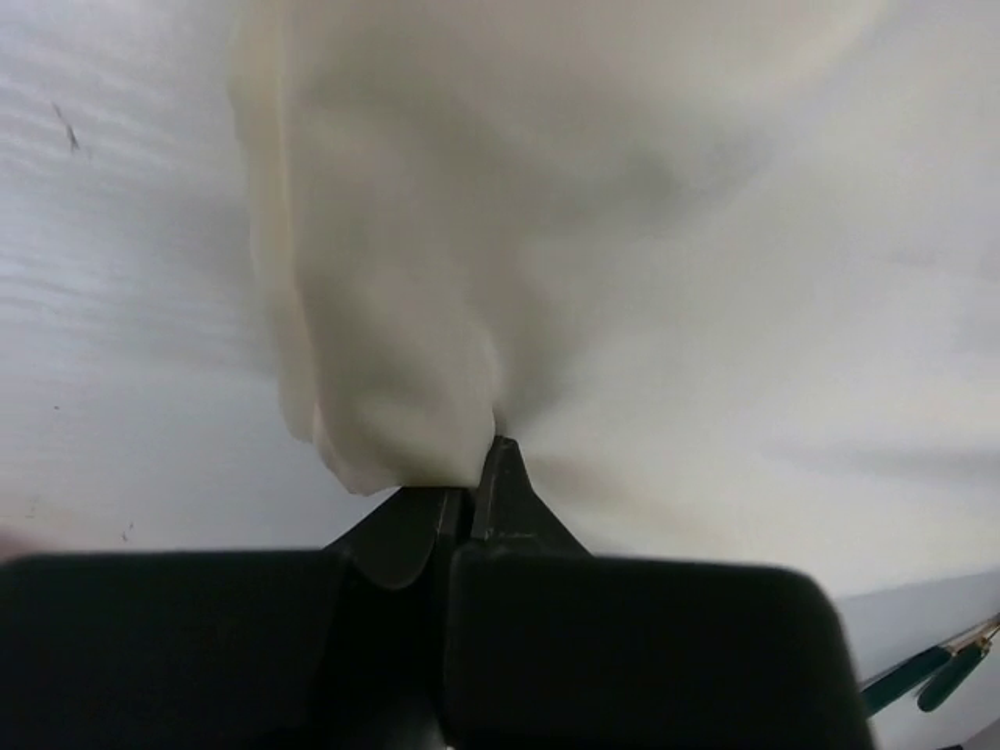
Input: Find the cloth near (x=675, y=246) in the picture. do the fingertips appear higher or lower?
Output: lower
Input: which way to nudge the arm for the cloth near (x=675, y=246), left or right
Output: right
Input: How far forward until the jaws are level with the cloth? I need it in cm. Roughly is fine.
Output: 4
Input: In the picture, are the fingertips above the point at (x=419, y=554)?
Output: yes
